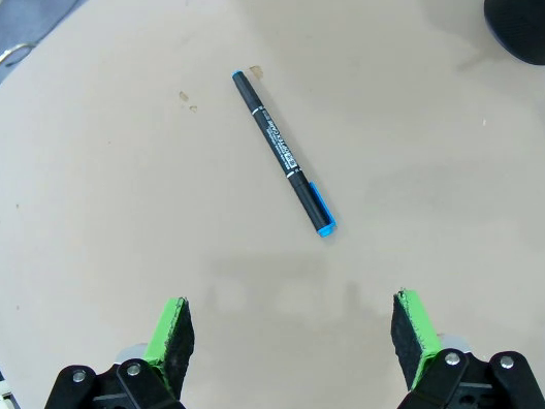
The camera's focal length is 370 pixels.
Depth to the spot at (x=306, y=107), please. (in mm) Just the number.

255

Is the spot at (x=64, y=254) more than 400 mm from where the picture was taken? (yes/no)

no

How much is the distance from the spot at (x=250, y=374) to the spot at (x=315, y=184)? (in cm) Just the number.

13.9

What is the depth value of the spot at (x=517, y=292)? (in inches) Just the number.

8.6

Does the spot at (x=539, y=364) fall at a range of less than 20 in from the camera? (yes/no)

yes

